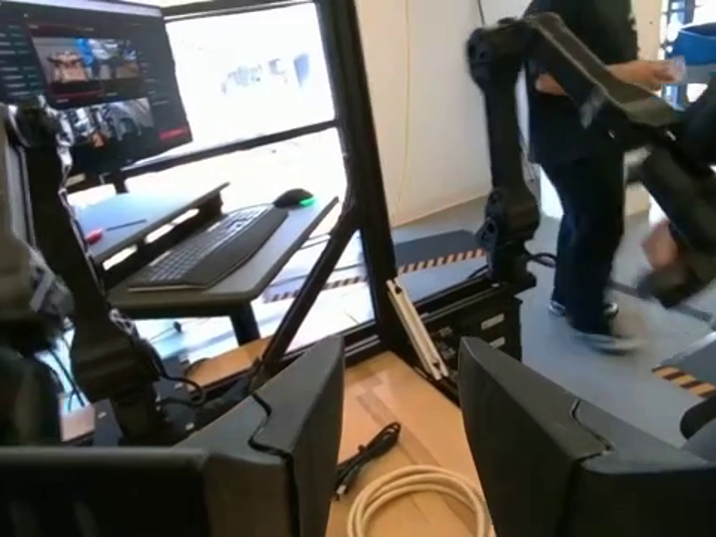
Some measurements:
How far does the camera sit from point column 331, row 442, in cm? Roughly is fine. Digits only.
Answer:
9
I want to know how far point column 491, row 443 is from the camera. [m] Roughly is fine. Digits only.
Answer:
0.09
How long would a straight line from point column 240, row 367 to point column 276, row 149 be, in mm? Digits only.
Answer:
2972
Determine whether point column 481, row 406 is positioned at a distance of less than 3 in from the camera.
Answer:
no
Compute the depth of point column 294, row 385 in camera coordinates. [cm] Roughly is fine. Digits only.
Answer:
8
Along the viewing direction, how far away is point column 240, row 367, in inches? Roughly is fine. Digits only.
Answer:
29
